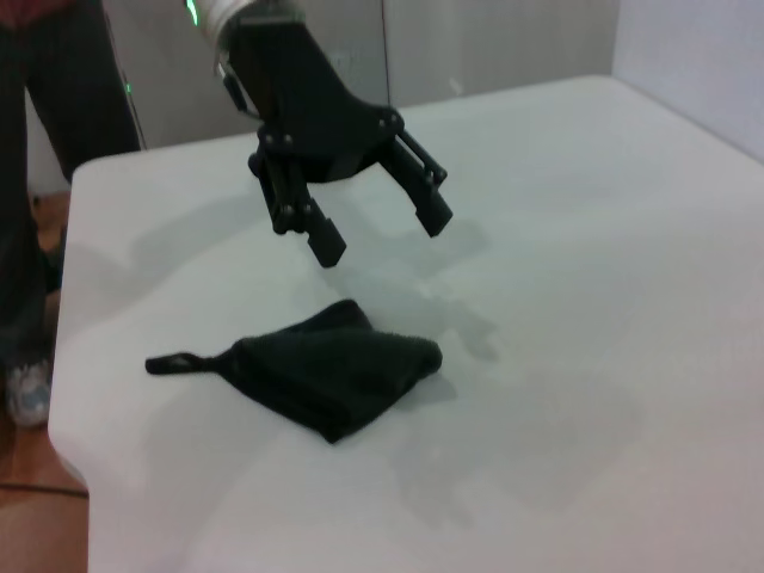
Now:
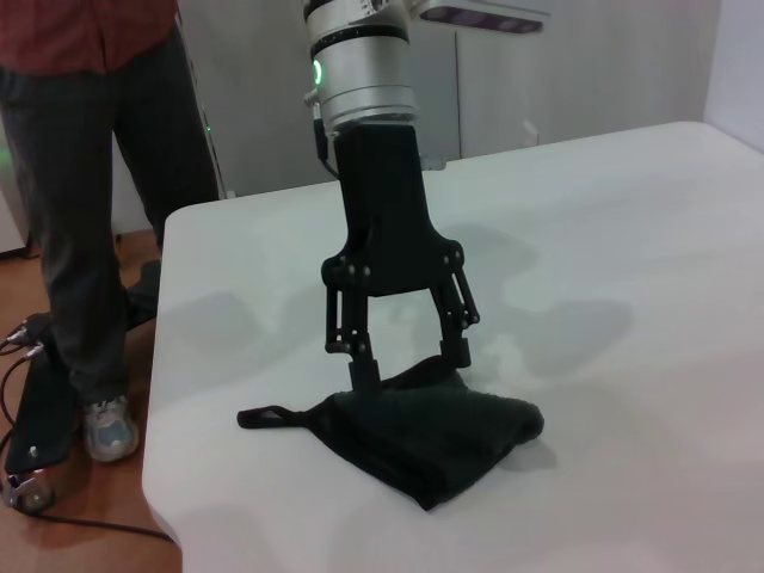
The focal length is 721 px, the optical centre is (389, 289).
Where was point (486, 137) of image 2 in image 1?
[414, 94]
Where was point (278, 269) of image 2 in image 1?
[191, 220]
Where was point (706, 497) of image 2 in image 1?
[590, 421]
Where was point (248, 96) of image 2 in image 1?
[169, 49]
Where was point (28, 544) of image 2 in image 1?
out of view
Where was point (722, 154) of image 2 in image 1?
[627, 106]
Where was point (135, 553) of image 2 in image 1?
[64, 515]
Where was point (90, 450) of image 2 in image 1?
[13, 415]
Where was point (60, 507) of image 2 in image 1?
out of view
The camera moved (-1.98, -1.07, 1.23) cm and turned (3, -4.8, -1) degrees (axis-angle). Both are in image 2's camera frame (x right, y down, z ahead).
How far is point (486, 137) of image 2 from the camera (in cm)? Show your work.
Match in image 1: (414, 94)
Lens distortion: small
With the camera's turn undone = (414, 94) rotated by (-3, 4.8, 1) degrees = (477, 134)
Disparity in x = 477 - 486 = -9 px, too small to triangulate
Depth: about 193.2 cm
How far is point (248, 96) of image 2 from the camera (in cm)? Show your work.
Match in image 1: (169, 49)
Lens distortion: small
With the camera's turn undone = (169, 49) rotated by (-3, 4.8, 1) degrees = (240, 92)
Disparity in x = 240 - 248 = -8 px, too small to triangulate
Depth: about 195.7 cm
